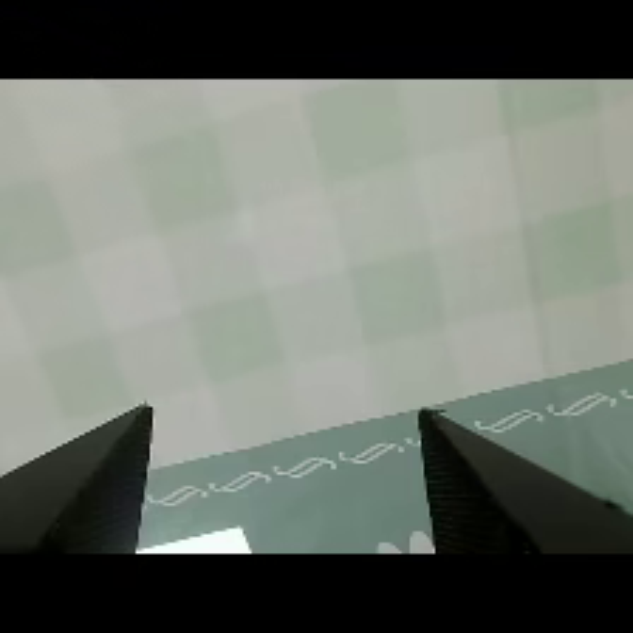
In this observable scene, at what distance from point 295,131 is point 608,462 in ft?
0.742

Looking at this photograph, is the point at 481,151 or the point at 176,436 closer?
the point at 481,151

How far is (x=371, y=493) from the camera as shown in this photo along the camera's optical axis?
0.355 meters

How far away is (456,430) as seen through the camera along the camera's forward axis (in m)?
0.110

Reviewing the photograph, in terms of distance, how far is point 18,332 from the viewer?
331 mm

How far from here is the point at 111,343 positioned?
1.086ft

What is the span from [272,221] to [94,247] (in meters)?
0.084

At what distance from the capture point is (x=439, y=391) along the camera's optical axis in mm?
333

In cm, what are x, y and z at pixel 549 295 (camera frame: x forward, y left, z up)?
(31.4, -11.8, 1.5)

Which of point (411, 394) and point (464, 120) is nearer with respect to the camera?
point (464, 120)

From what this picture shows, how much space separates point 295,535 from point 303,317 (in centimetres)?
12.5

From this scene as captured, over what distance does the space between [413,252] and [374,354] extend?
53 millimetres

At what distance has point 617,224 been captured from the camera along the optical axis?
0.301 meters

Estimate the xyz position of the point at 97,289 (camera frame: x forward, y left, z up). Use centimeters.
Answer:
(32.2, 9.3, 1.8)

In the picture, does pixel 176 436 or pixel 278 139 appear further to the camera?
pixel 176 436

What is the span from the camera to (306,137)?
0.294 metres

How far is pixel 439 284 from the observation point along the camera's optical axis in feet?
1.031

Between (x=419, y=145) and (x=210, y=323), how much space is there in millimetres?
126

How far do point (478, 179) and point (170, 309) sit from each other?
153 mm

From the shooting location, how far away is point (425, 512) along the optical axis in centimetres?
35.8

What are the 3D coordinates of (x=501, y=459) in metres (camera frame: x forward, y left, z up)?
(0.098, -0.030, -0.019)
